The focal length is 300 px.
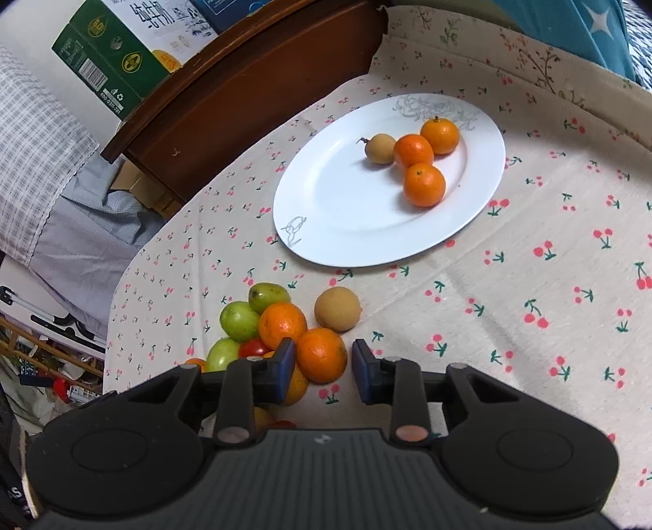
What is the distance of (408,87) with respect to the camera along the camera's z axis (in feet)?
0.983

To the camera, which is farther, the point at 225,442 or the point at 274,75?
the point at 274,75

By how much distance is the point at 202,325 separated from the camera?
0.859 feet

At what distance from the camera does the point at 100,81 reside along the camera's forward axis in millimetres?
277

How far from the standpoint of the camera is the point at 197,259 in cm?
32.5

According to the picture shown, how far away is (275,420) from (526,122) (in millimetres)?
294

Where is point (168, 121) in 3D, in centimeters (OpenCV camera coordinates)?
(-22.6, -22.5, 36.5)

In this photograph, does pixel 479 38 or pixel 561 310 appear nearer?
pixel 561 310

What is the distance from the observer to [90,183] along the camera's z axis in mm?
513

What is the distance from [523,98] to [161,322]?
42.5cm

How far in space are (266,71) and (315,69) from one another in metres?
0.067

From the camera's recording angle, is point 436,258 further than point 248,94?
No

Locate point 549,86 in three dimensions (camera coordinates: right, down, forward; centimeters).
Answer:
(16.7, -13.8, 14.3)

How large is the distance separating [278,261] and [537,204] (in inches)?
7.96

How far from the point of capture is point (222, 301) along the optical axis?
264 millimetres

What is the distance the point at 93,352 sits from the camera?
72.3 cm

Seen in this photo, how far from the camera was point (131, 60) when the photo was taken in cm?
26.9

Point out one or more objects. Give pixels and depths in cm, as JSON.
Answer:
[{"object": "plate", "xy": [346, 212], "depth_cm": 23.4}, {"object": "orange", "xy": [322, 355], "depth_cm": 15.7}]
